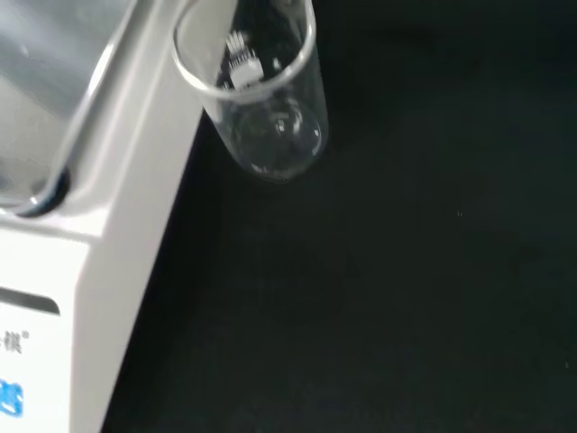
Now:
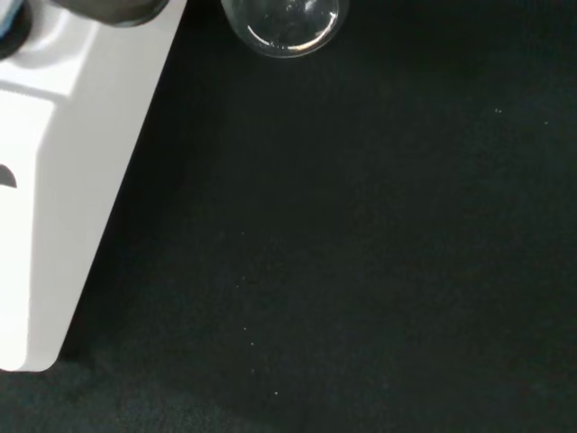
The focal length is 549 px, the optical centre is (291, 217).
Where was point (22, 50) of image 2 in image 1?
[63, 203]
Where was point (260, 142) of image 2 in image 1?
[262, 251]
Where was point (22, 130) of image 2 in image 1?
[63, 268]
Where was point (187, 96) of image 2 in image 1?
[198, 213]
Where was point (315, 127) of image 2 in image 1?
[309, 235]
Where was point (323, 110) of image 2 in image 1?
[315, 220]
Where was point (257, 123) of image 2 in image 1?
[259, 233]
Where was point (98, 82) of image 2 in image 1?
[124, 219]
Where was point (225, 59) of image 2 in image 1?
[230, 180]
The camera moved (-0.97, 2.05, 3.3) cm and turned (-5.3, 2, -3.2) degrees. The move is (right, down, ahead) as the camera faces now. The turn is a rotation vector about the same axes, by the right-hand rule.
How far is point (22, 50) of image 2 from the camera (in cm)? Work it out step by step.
Same point in image 1: (63, 203)
Lens distortion: small
Corrected for the turn = (63, 203) rotated by (5.3, -2, 3.2) degrees = (41, 138)
Disparity in y = 138 - 50 = 88 px
Pixels from centre = 138 - 217 = -79 px
Depth = (focal length * move down - pixels from centre * move ahead) / disparity = (549 * 2.05 - (-79) * 3.3) / 88 = (1125.45 - (-260.7)) / 88 = 1386.15 / 88 = 15.8 cm
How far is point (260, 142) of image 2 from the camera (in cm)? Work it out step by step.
Same point in image 1: (262, 251)
Lens distortion: small
Corrected for the turn = (262, 251) rotated by (5.3, -2, 3.2) degrees = (242, 198)
Disparity in y = 198 - 142 = 56 px
Pixels from centre = 198 - 217 = -19 px
Depth = (focal length * move down - pixels from centre * move ahead) / disparity = (549 * 2.05 - (-19) * 3.3) / 56 = (1125.45 - (-62.7)) / 56 = 1188.15 / 56 = 21.2 cm
